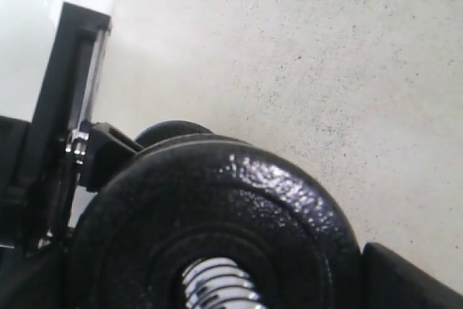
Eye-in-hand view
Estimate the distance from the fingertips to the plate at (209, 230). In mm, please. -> 19
